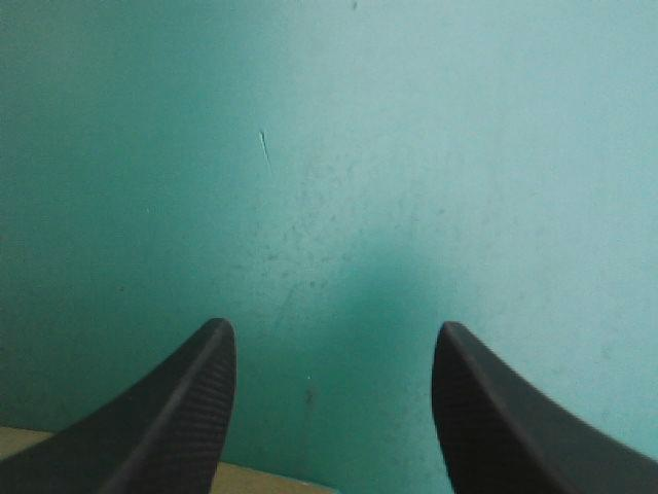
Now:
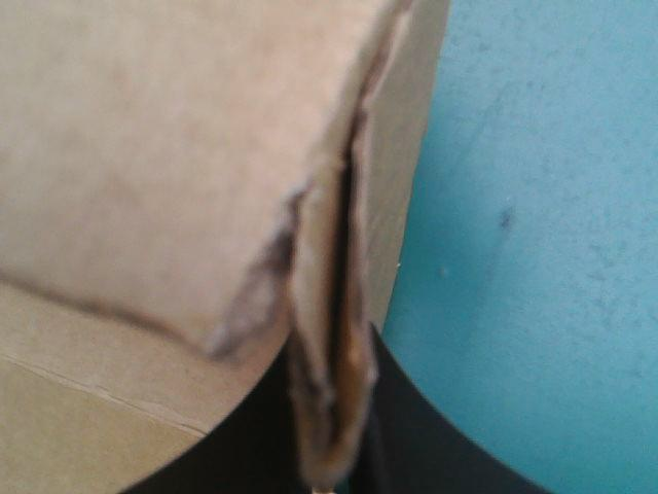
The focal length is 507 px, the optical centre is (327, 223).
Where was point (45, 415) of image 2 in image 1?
out of view
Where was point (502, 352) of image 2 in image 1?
out of view
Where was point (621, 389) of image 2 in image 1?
out of view
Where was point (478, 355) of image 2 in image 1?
out of view
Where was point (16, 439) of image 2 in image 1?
out of view
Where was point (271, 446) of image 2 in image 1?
on the gripper
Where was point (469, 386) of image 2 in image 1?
out of view
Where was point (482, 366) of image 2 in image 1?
out of view
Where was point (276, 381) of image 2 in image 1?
on the gripper
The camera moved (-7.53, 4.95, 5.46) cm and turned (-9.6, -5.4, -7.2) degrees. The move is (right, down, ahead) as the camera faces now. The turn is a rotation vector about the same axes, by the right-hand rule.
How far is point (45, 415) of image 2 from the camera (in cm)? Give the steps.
In image 1: out of view, so can't triangulate
Depth by eye ~ 24.4 cm
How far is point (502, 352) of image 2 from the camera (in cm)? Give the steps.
In image 1: out of view, so can't triangulate
Depth by eye ~ 23.2 cm
